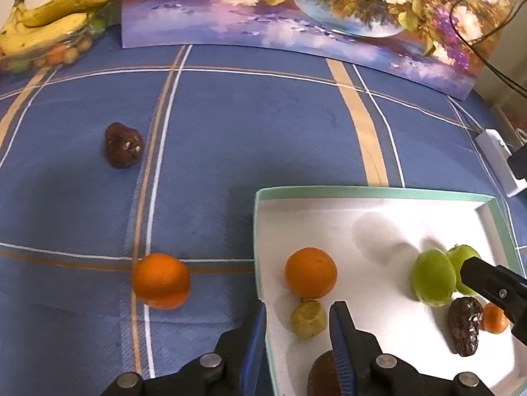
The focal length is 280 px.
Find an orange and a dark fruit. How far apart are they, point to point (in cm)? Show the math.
Orange: at (311, 272), depth ≈ 17.2 cm
Dark fruit: at (324, 388), depth ≈ 14.8 cm
Gap in the image plane ≈ 6.9 cm
Depth gap = 17.2 - 14.8 = 2.4 cm
Total distance = √(gap in the image plane² + depth gap²) = √(6.9² + 2.4²) = 7.3 cm
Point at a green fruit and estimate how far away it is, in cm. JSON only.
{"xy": [431, 274], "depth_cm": 19.5}
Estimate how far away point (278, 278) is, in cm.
19.3
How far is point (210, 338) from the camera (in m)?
0.167
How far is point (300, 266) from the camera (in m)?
0.173
